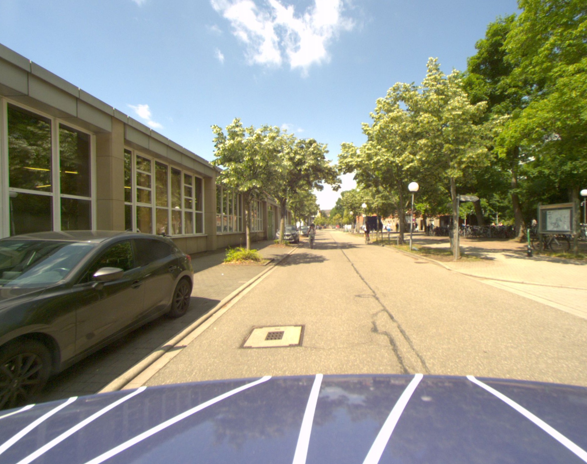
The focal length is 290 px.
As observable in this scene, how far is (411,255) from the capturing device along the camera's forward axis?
1495cm

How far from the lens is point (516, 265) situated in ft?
34.1

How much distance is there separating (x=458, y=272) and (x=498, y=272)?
4.25ft

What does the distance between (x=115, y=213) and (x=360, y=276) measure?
768 cm

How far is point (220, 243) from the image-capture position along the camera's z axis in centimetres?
1846

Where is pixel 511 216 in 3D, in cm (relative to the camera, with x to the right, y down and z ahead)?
(2777, -194, 3506)

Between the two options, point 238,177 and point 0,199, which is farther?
point 238,177

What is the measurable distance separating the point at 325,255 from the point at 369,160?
704cm

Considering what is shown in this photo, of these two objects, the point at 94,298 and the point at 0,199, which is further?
the point at 0,199

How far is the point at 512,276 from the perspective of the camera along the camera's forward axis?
879cm

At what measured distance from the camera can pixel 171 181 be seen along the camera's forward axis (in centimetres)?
1330

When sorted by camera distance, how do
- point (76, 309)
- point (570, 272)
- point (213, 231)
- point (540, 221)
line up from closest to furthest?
point (76, 309) → point (570, 272) → point (540, 221) → point (213, 231)

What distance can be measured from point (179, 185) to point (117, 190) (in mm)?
5125

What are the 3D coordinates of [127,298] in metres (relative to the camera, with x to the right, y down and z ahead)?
(-2.04, 0.83, 3.89)

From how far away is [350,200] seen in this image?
4722 centimetres

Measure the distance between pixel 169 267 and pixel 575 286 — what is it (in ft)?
31.2

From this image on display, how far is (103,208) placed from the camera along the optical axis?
29.1ft

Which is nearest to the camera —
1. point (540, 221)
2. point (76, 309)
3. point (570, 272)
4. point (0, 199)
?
point (76, 309)

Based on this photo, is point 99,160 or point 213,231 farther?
point 213,231

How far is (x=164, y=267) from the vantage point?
4799 mm

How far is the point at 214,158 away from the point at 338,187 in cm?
1170

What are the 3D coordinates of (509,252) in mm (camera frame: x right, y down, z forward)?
(11526, 1076, 14683)

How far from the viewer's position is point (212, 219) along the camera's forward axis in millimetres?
16442
